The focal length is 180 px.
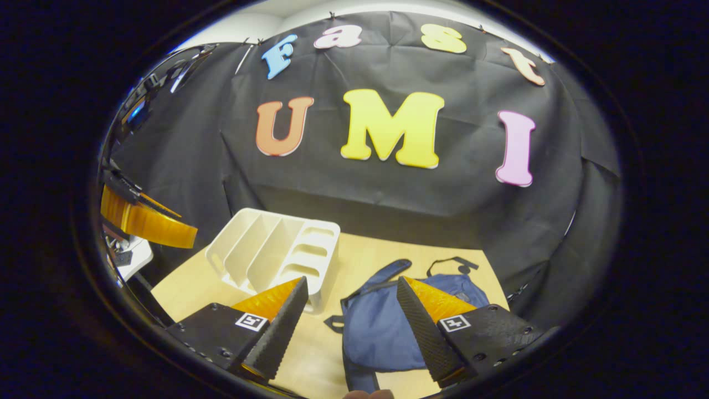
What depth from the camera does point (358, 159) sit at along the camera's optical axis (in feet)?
2.261

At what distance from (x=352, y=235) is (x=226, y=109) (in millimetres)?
1109

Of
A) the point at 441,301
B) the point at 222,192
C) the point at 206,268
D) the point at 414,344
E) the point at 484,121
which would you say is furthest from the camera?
the point at 222,192

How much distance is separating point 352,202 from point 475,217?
52.3cm

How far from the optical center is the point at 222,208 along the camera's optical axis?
0.941m

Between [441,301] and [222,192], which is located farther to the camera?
[222,192]

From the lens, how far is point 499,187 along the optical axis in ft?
1.635

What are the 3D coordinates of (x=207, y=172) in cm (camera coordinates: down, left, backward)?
(-29.4, 83.6, -78.1)

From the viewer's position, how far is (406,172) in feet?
2.095

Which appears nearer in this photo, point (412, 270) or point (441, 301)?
point (441, 301)

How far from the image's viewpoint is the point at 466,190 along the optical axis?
1.869 ft

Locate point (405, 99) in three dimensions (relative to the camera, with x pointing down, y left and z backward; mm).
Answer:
(-476, -192, -508)

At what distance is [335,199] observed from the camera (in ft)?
2.606

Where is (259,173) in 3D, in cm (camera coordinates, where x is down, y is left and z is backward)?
(-25.7, 48.3, -84.9)

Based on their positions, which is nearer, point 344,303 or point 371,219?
point 344,303

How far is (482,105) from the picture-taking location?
40.1 centimetres

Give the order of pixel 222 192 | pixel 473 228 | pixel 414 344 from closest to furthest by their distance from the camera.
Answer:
pixel 414 344 → pixel 473 228 → pixel 222 192

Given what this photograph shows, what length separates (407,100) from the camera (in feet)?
1.659

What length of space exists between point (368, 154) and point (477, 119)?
0.452 metres

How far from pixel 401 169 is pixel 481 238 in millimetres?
485

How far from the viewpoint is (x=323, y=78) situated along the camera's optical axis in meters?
0.553

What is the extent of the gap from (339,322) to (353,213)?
52.1cm

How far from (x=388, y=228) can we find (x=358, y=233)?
0.480ft
